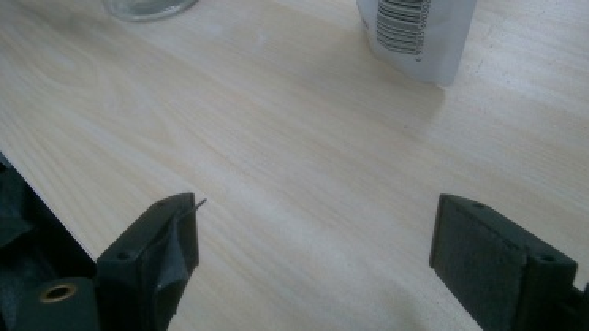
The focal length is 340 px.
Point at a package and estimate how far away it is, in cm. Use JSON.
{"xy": [417, 27], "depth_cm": 15.8}
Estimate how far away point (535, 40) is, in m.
0.188
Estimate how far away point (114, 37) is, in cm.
25.0
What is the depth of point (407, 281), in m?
0.125
